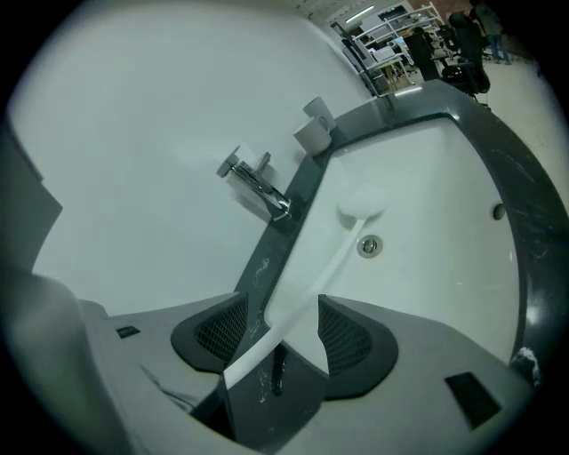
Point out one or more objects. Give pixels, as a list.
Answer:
- cleaning brush (336, 259)
- sink (444, 222)

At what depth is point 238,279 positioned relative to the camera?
35.4 centimetres

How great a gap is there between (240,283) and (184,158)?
361 mm

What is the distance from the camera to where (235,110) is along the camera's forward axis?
1.126ft

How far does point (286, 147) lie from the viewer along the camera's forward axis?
47.6 centimetres

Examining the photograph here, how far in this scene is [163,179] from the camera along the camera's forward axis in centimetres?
23.8

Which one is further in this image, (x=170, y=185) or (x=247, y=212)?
(x=247, y=212)

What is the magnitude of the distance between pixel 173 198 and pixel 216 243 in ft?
0.491

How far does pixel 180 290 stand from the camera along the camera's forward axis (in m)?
0.254

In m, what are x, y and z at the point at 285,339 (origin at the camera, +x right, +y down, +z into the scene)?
(0.002, 0.216, 0.210)

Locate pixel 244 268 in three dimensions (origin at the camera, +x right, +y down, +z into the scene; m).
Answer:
(-0.114, 0.122, 0.367)

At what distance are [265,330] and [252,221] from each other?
0.280 m

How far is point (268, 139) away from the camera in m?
0.426

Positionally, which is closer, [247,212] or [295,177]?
[247,212]

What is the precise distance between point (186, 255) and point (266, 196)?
0.799 ft

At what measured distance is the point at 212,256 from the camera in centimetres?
31.1

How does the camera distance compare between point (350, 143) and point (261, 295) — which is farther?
point (350, 143)

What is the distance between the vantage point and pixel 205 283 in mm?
295
